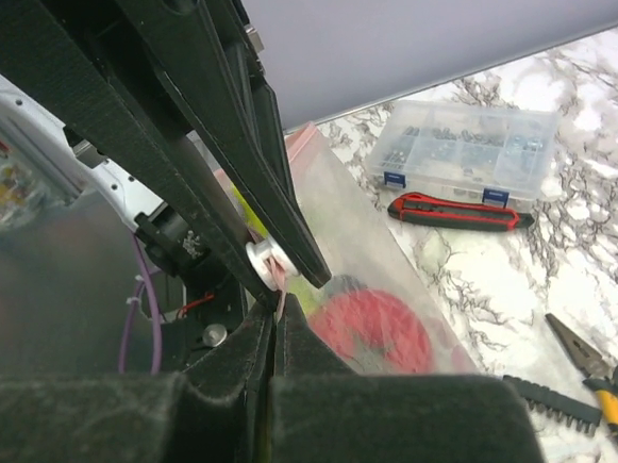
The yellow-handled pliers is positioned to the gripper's right.
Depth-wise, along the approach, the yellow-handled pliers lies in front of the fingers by 0.06 meters.
